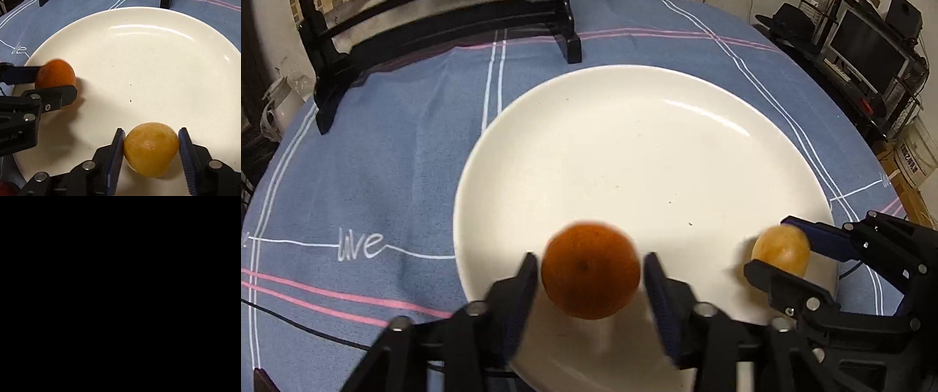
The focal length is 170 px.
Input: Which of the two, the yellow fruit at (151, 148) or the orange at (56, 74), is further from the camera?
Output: The orange.
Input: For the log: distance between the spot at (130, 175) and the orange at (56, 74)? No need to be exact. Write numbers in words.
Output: Four inches.
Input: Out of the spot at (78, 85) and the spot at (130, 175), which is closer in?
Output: The spot at (130, 175).
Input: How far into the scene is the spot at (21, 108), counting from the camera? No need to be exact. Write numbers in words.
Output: Four inches.
